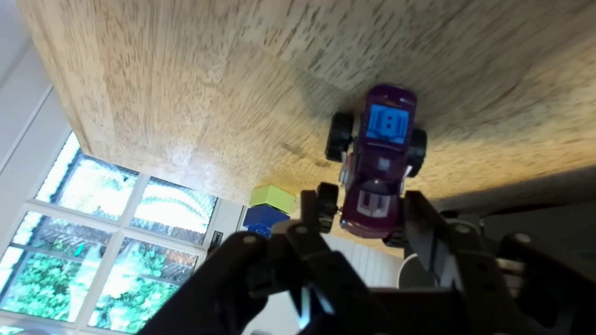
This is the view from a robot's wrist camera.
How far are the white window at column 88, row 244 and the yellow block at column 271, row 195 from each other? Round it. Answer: 76 in
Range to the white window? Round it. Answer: 73 in
